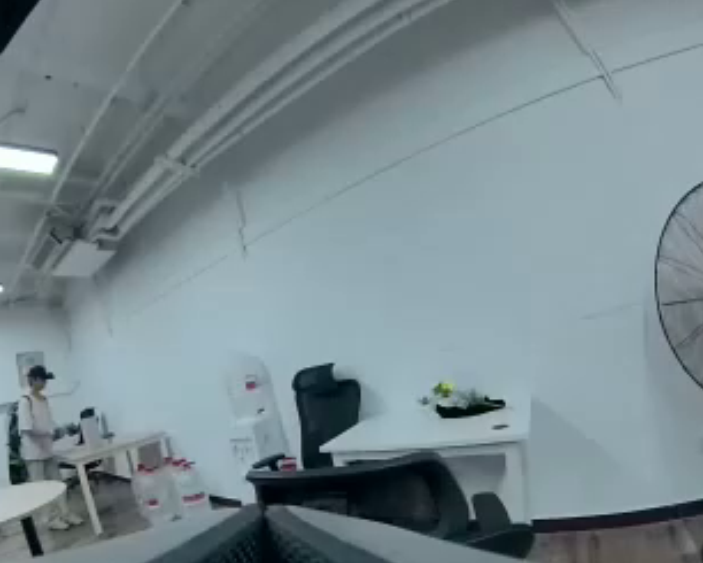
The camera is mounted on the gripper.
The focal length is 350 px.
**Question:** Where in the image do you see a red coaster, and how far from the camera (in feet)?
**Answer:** Not visible

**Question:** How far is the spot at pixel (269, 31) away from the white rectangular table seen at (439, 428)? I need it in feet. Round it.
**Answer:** 10

